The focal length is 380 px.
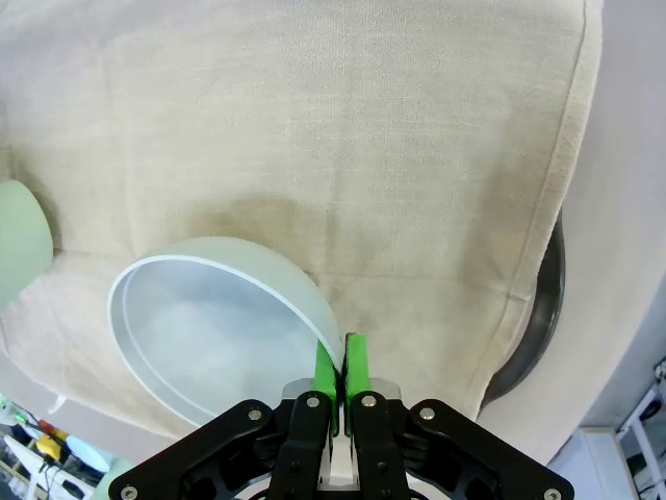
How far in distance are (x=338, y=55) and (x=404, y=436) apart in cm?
14.1

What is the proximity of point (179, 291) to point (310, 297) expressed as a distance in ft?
0.221

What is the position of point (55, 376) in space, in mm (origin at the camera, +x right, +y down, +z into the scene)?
(-249, 105, 260)

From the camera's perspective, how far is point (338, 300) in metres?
0.192

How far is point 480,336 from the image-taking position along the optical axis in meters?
0.186

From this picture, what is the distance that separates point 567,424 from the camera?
0.230 m

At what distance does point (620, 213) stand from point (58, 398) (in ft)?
1.660

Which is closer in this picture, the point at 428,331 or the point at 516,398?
the point at 428,331

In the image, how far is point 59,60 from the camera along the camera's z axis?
148mm

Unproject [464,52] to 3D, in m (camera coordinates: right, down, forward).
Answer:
(0.053, -0.083, 0.132)

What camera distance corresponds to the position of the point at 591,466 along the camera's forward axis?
4.168 ft

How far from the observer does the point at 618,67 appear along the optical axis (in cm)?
12.1

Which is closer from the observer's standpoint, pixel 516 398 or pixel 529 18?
pixel 529 18

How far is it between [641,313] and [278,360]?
217mm

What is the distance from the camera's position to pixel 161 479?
0.073m

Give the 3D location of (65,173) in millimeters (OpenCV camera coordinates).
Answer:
(-159, -50, 180)

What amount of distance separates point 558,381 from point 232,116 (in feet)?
0.810

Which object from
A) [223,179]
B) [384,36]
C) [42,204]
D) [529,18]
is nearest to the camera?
[529,18]

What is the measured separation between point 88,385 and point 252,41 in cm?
28.8

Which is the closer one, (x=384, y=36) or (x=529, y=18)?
(x=529, y=18)

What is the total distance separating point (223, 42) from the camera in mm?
141

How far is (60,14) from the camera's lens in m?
0.125

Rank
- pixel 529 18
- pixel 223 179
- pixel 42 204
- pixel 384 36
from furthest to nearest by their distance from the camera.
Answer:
pixel 42 204 → pixel 223 179 → pixel 384 36 → pixel 529 18
